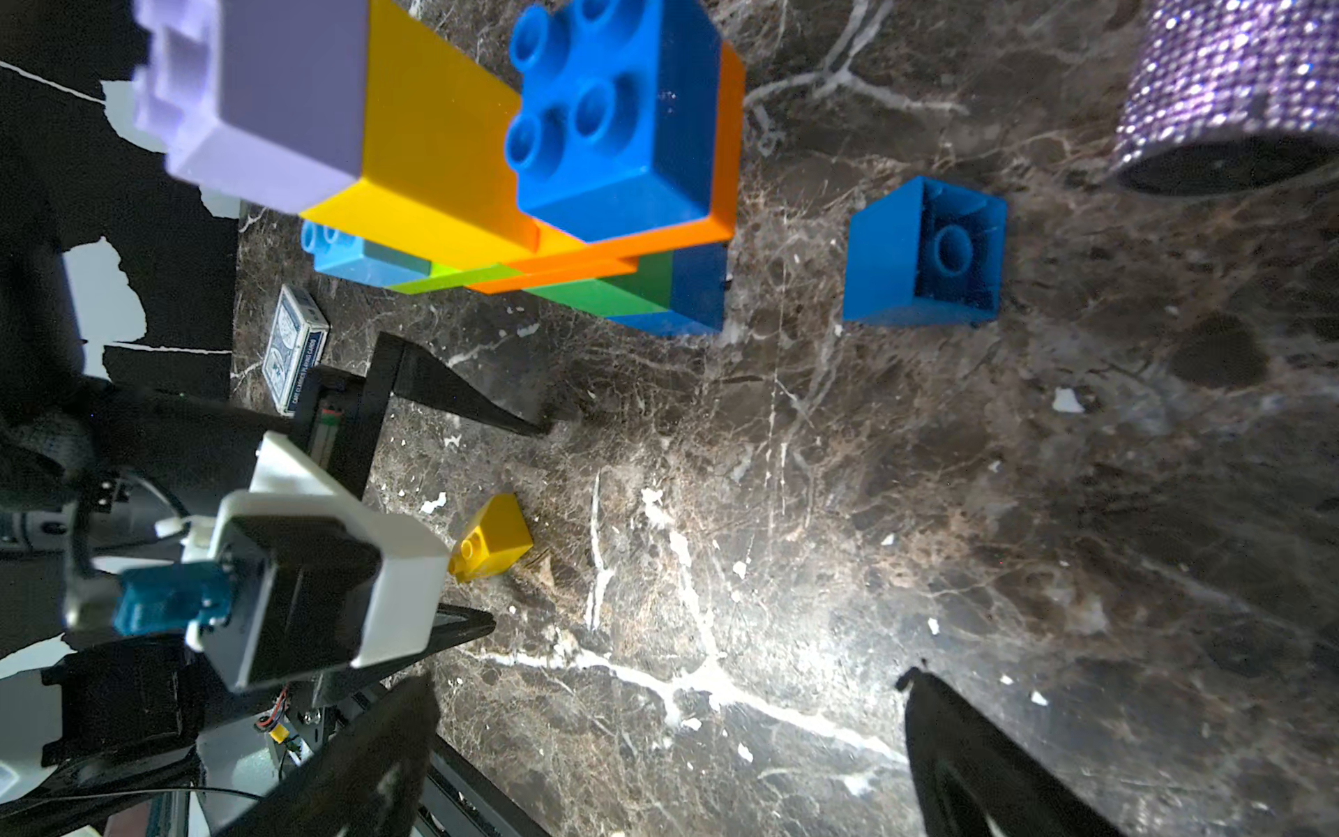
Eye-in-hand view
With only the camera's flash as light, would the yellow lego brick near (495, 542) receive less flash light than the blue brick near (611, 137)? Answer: yes
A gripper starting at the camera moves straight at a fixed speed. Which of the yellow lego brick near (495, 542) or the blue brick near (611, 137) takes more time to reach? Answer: the yellow lego brick
